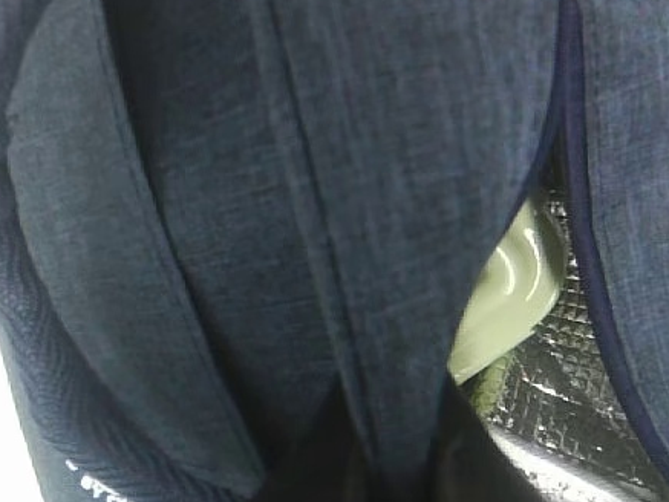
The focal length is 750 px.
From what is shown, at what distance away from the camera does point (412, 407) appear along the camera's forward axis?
0.321ft

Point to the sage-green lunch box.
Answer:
(510, 291)

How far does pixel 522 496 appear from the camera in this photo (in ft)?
0.265

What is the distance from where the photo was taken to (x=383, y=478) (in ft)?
0.289

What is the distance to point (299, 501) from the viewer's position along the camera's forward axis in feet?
0.266
